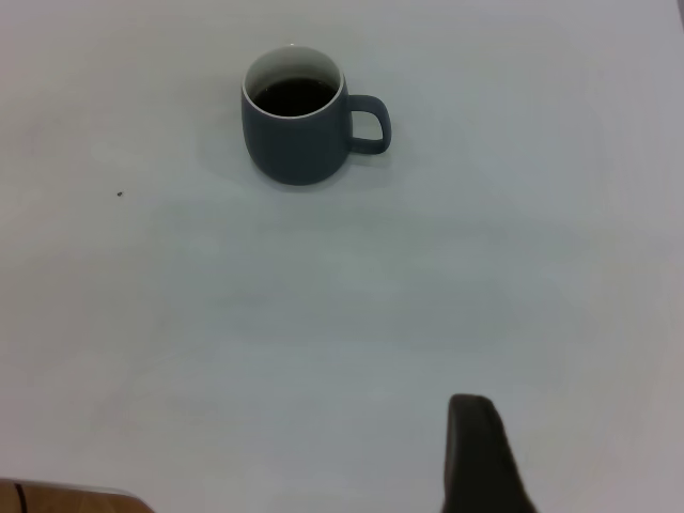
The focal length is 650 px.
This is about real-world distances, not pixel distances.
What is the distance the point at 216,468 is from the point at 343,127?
293mm

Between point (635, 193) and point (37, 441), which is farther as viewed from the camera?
point (635, 193)

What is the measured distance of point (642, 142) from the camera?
604mm

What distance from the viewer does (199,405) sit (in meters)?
0.481

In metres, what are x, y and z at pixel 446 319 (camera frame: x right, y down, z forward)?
(0.087, 0.045, 0.515)

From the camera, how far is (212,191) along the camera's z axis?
1.898 ft

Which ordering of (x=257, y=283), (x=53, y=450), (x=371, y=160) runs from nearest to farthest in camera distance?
(x=53, y=450)
(x=257, y=283)
(x=371, y=160)

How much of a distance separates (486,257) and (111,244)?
12.42 inches

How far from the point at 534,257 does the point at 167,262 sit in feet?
1.004

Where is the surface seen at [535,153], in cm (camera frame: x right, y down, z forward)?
(18.3, -10.0, 59.8)

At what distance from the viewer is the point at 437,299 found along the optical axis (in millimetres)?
524

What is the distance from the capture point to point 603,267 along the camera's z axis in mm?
538

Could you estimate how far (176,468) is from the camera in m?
0.459

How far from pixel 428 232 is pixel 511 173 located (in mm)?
100

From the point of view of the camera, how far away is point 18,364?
498 millimetres

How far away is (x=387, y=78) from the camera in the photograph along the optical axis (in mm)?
647

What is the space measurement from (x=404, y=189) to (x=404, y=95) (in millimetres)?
113

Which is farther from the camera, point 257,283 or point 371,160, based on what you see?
point 371,160

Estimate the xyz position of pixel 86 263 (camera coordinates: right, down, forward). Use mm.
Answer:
(-207, 1, 542)

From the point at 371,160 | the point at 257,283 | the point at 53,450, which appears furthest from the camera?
the point at 371,160

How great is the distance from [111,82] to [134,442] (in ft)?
1.182

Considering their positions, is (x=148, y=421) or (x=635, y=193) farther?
(x=635, y=193)

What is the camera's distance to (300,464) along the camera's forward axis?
46.0 cm
